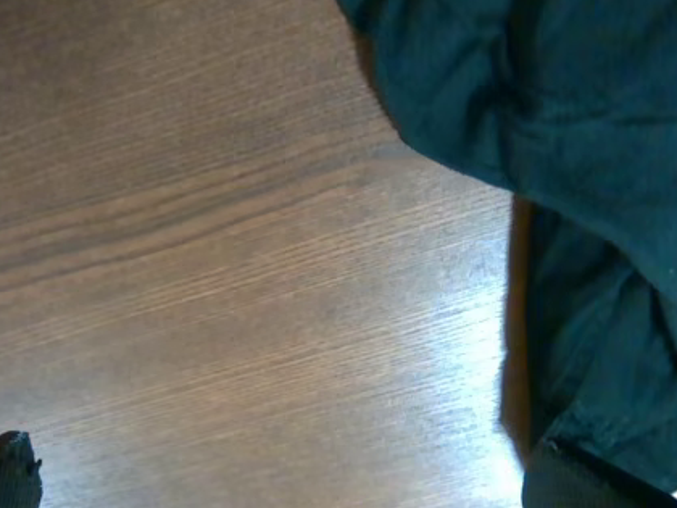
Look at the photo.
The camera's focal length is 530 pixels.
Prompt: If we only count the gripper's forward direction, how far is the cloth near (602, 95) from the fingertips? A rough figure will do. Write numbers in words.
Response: fourteen centimetres

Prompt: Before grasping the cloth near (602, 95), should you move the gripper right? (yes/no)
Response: yes

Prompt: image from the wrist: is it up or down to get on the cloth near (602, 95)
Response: up

